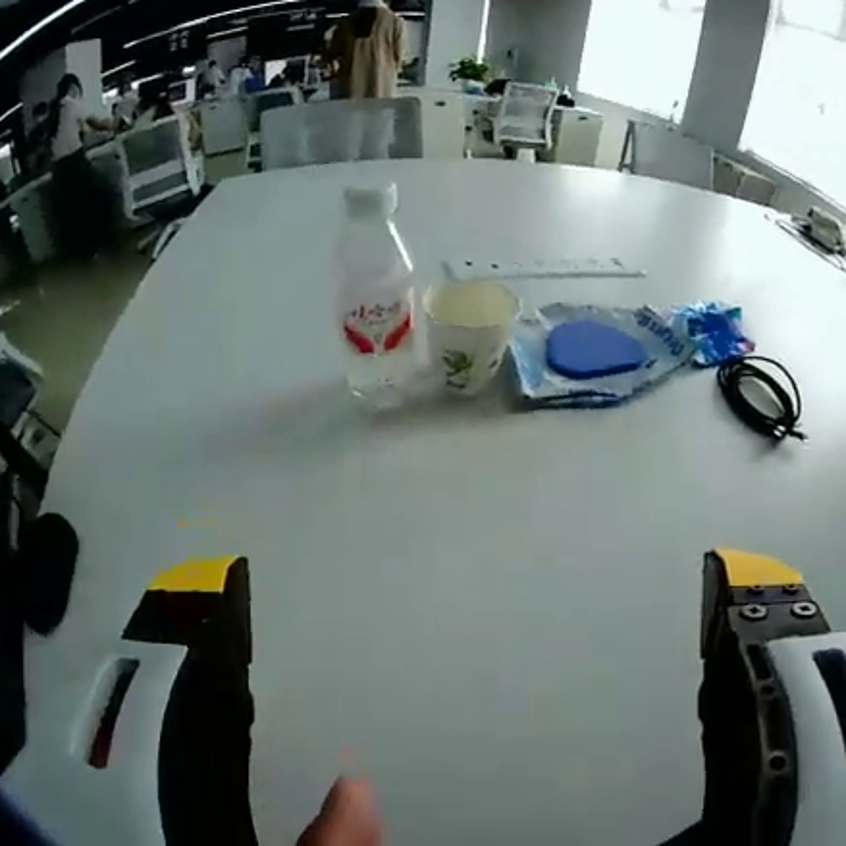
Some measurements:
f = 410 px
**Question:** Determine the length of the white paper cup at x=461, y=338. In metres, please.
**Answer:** around 0.091 metres

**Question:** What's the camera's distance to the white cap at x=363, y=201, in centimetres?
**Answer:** around 21.2 centimetres

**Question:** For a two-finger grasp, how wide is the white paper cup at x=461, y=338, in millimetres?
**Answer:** around 58 millimetres

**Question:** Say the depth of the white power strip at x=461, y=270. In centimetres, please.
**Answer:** around 49.3 centimetres

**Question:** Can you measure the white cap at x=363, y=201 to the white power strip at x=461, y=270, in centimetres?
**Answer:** around 28.6 centimetres

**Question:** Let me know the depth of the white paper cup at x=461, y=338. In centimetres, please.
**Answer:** around 29.1 centimetres

